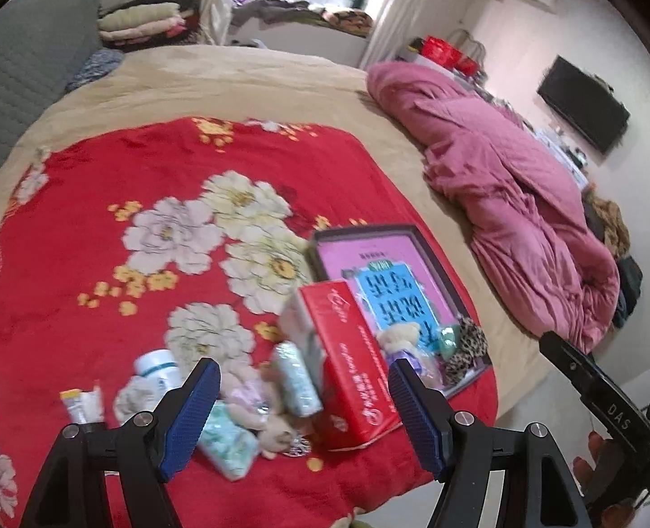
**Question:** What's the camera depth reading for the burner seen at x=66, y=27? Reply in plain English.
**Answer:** I don't see a burner.

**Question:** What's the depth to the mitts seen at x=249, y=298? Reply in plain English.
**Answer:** I can't tell, because I don't see any mitts.

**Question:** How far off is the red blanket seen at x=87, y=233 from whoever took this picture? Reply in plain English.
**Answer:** Estimated at 0.324m.

